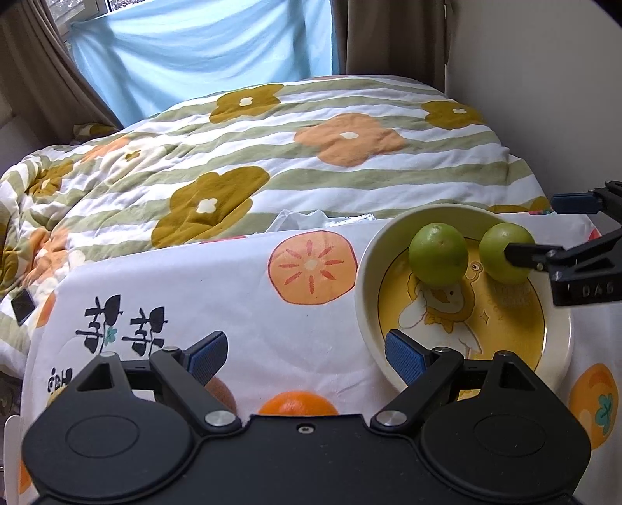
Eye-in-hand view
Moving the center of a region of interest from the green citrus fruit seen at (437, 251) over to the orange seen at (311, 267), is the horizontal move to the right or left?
left
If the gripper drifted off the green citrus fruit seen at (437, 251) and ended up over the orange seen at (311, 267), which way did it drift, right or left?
left
